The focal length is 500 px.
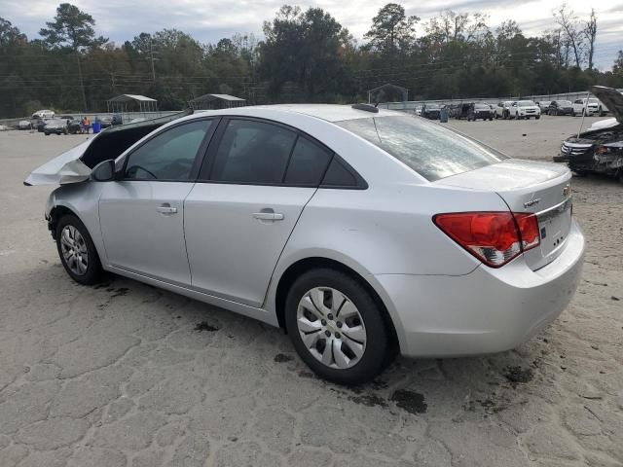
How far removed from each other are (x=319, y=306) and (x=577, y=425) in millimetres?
1445

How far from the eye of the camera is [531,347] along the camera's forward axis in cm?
332

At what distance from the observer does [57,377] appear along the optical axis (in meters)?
3.12

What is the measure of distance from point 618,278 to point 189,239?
379 cm

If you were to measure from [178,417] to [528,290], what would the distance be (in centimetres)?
192

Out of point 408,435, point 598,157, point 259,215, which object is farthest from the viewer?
point 598,157

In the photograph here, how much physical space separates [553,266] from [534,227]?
308mm

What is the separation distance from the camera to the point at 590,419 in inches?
102

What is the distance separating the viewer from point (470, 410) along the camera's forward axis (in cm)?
271

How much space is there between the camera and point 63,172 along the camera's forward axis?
432cm

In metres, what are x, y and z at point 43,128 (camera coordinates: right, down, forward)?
(-25.70, -10.03, 48.38)

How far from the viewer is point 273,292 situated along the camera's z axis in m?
3.08

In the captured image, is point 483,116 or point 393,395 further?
point 483,116

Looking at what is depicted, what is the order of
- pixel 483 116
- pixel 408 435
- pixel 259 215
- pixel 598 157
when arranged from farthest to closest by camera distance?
pixel 483 116, pixel 598 157, pixel 259 215, pixel 408 435

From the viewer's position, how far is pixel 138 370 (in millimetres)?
3195

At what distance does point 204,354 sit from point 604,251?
14.6ft

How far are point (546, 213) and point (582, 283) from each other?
220 cm

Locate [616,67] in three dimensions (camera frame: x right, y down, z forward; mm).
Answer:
(46055, -25047, 76188)

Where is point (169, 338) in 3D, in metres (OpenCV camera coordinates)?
(-1.02, 0.75, 3.63)

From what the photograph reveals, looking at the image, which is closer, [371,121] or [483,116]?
[371,121]

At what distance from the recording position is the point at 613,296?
4.14 m

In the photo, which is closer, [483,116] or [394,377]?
[394,377]

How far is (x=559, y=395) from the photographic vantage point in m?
2.80
